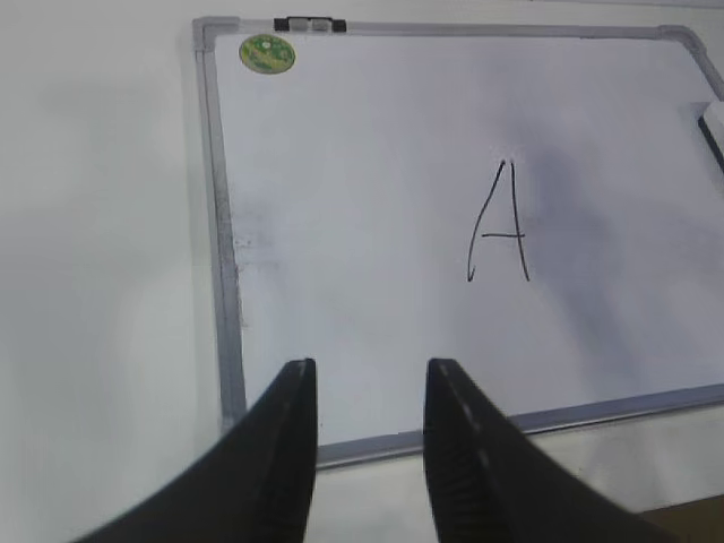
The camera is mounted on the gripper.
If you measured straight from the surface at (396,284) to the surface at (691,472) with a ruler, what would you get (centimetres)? 27.0 cm.
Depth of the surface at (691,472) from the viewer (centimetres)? 43.5 cm.
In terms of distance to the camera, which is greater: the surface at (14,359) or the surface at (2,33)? The surface at (2,33).
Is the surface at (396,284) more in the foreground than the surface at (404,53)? Yes.
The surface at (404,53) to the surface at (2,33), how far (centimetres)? 38.4 cm.
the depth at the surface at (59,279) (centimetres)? 42.1 cm.
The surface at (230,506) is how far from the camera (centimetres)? 6.7 cm.
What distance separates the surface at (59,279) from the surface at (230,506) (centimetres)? 41.2 cm.
